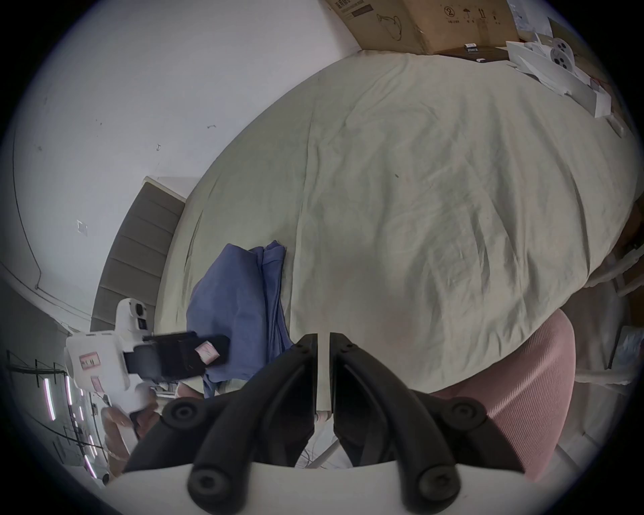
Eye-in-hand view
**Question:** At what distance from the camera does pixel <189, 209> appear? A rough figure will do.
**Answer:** 84cm

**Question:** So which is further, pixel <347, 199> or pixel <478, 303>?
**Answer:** pixel <347, 199>

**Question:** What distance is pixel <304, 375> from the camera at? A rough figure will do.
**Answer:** 7cm

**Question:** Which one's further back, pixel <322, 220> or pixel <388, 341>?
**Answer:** pixel <322, 220>

